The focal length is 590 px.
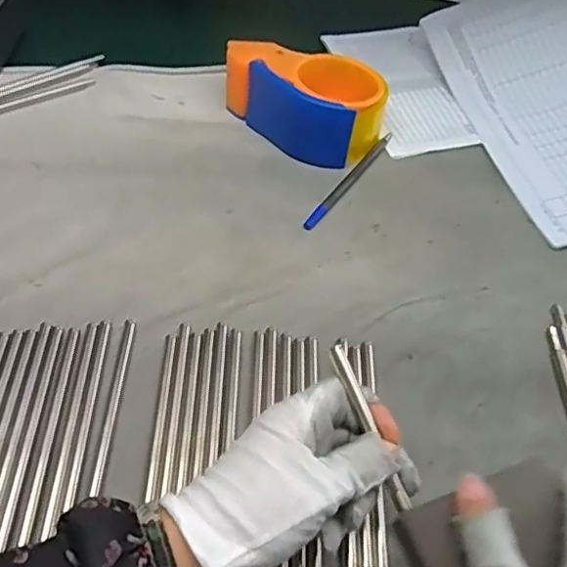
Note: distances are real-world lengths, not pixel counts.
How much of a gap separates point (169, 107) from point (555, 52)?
1.218 ft

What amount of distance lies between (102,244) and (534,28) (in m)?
0.460

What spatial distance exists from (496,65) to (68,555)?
1.803 feet

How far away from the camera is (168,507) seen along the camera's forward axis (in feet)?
0.834

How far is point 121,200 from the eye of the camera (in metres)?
0.465

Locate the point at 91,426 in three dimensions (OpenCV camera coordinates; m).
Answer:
(-0.111, 0.082, 0.341)

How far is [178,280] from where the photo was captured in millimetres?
418

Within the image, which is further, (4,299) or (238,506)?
(4,299)

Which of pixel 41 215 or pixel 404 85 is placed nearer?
pixel 41 215

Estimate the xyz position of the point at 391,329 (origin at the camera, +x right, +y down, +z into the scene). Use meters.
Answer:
(0.072, 0.031, 0.395)

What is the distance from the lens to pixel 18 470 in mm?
322

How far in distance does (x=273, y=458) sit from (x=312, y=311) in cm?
16.1

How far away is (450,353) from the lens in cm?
38.8

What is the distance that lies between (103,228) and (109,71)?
22.0 cm

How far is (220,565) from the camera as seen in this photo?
0.238 metres

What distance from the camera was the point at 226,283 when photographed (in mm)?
417

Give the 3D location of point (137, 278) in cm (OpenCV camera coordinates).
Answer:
(-10.3, -0.4, 41.7)

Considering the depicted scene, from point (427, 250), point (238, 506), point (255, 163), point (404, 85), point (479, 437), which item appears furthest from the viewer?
point (404, 85)

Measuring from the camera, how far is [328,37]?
25.49 inches

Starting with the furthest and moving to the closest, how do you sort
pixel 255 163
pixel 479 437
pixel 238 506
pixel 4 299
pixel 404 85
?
pixel 404 85
pixel 255 163
pixel 4 299
pixel 479 437
pixel 238 506

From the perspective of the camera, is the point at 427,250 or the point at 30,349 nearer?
the point at 30,349

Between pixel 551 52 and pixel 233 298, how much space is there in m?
0.404

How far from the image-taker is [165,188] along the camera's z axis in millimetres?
476
